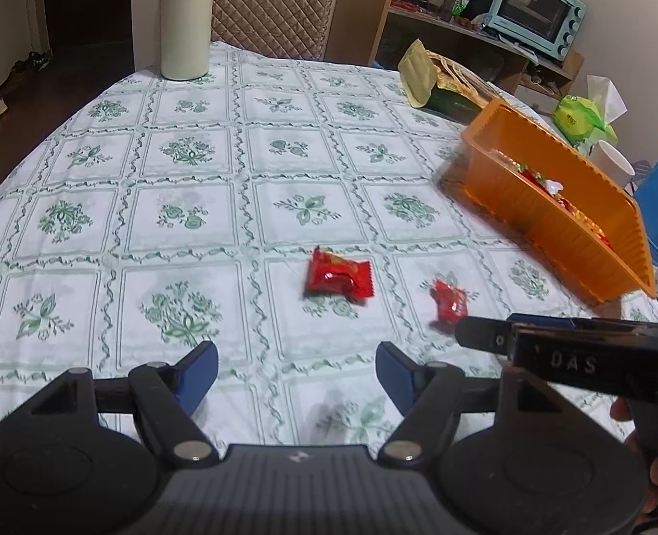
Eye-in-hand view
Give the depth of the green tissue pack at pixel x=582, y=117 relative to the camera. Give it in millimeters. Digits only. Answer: 566
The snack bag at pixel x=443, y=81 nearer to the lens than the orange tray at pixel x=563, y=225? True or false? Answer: False
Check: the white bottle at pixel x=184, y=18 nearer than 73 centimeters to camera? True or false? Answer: True
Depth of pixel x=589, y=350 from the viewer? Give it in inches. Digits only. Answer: 4.7
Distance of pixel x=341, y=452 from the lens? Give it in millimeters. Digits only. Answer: 62
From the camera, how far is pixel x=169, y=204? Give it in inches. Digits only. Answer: 10.5
